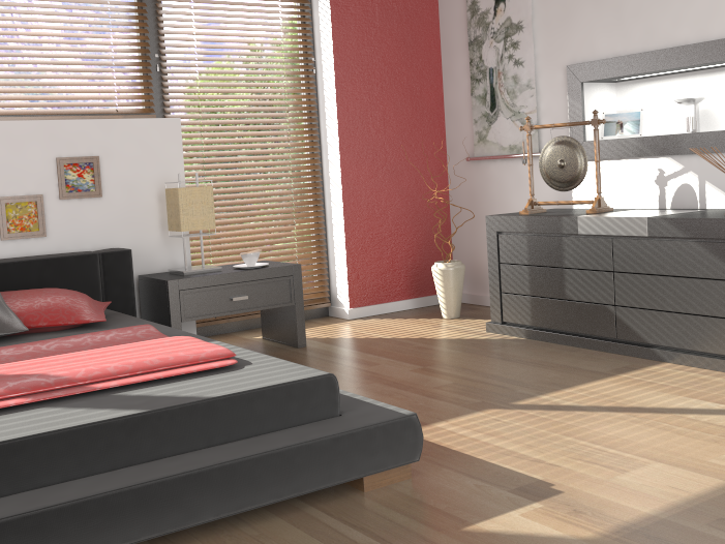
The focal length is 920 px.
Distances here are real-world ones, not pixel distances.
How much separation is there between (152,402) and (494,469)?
0.98m

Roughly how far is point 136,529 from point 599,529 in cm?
108

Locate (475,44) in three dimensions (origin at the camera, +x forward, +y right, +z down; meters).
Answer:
(5.42, 0.68, -1.36)

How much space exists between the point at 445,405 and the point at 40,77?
106 inches

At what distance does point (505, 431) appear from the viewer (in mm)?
2996

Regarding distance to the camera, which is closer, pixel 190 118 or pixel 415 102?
pixel 190 118

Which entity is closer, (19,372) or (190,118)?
(19,372)

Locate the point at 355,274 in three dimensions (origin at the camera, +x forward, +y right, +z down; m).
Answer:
(5.48, -0.04, 0.01)

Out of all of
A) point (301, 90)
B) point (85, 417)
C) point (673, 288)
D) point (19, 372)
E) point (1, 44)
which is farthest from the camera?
point (301, 90)

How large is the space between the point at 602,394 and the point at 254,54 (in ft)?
9.62

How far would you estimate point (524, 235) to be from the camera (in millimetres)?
4469

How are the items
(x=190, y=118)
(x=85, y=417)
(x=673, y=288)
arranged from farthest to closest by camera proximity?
(x=190, y=118) → (x=673, y=288) → (x=85, y=417)

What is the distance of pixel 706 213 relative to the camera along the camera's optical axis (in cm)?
383

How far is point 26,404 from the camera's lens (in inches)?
98.3

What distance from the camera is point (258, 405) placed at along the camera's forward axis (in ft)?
8.16

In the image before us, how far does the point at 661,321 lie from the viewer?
3820 millimetres

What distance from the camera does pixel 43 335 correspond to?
144 inches

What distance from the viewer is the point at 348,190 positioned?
17.8 feet

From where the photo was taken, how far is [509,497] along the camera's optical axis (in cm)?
241

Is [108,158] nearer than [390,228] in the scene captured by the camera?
Yes

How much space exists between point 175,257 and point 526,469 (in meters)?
2.65

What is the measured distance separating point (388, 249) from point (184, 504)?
349 centimetres

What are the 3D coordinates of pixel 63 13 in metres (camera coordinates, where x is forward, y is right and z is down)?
(4.65, -1.51, -1.30)
